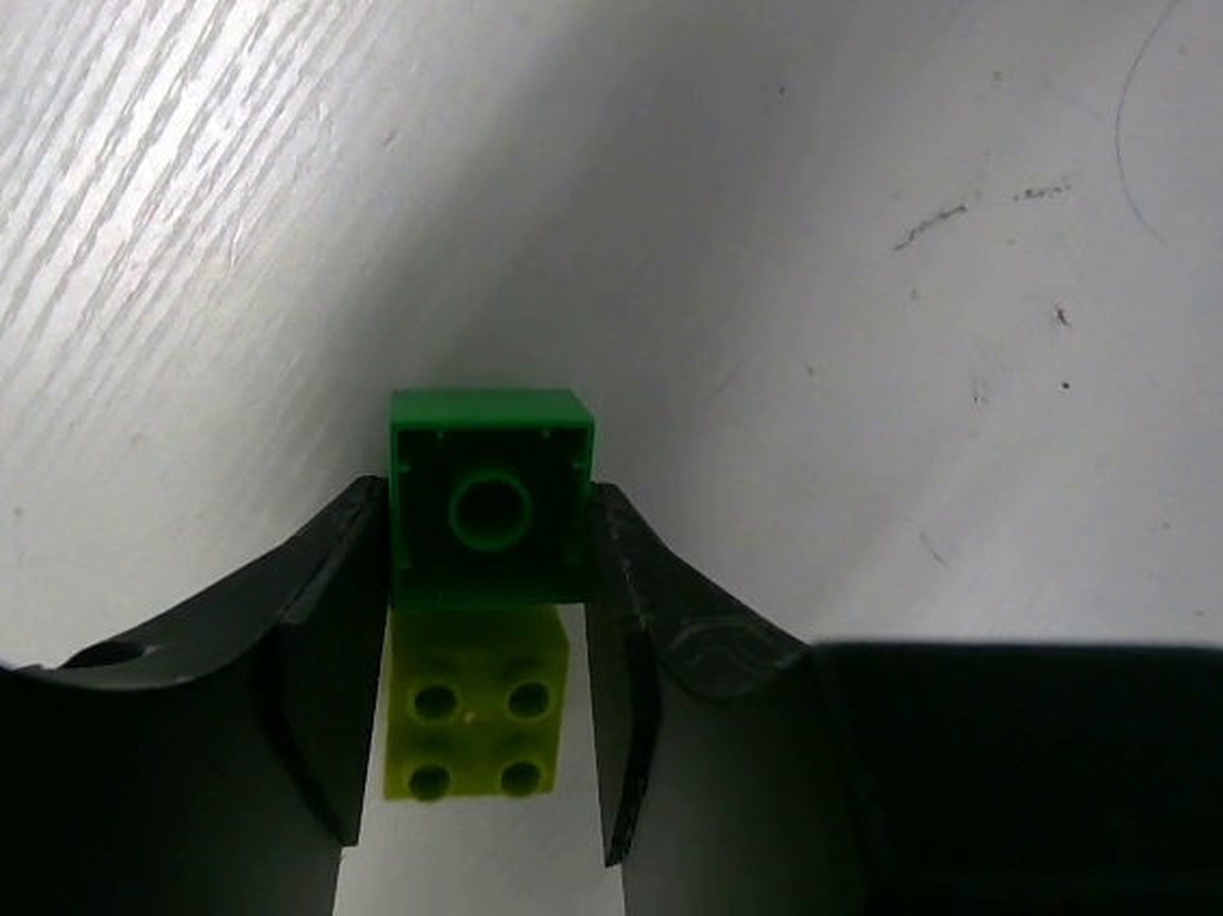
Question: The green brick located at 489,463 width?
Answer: Approx. 3.1 cm.

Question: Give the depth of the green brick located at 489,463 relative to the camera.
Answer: Approx. 13.5 cm.

